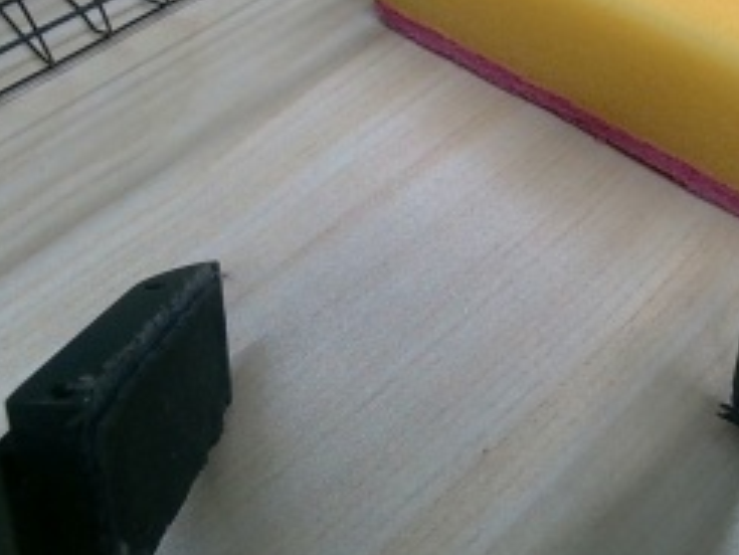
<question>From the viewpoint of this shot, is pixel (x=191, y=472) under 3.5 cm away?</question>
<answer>No</answer>
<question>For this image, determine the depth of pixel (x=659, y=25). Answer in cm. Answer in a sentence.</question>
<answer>From the viewpoint of this photo, pixel (x=659, y=25) is 10.3 cm away.</answer>
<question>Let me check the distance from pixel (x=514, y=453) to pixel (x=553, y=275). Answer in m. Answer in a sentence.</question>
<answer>The distance of pixel (x=514, y=453) from pixel (x=553, y=275) is about 0.032 m.</answer>
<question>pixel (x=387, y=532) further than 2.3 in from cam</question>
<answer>Yes</answer>
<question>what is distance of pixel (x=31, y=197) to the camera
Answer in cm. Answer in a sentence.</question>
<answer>The distance from the camera to pixel (x=31, y=197) is 12.8 cm.</answer>
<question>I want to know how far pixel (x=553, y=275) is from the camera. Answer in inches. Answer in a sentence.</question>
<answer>Measured from the camera, pixel (x=553, y=275) is 4.5 in away.</answer>
